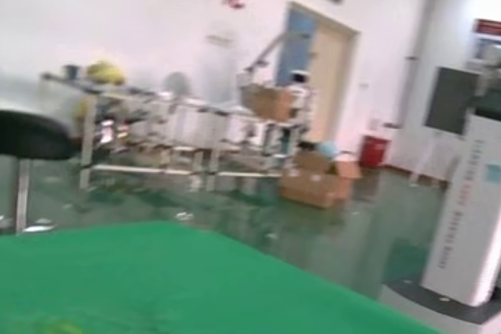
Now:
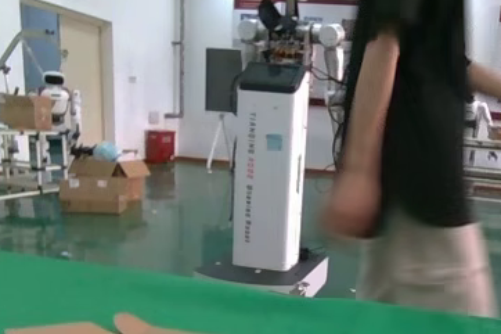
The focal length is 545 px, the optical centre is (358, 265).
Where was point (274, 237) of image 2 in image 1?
[471, 270]
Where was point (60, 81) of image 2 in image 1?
[305, 79]
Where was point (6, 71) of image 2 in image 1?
[263, 65]
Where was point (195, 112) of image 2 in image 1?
[413, 126]
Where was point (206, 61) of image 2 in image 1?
[436, 79]
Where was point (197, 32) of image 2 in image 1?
[432, 50]
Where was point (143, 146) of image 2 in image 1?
[358, 149]
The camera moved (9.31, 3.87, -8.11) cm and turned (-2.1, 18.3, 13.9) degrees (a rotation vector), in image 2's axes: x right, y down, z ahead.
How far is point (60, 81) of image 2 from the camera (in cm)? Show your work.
Same point in image 1: (305, 79)
Lens distortion: small
With the camera's turn undone = (305, 79) rotated by (2.1, -18.3, -13.9) degrees = (63, 79)
Shift in x = 63 − 60 = 3 px, too small to triangulate
Estimated depth ≈ 535.9 cm
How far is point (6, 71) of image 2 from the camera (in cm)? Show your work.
Same point in image 1: (263, 65)
Lens distortion: too large to triangulate
Estimated depth ≈ 511.5 cm
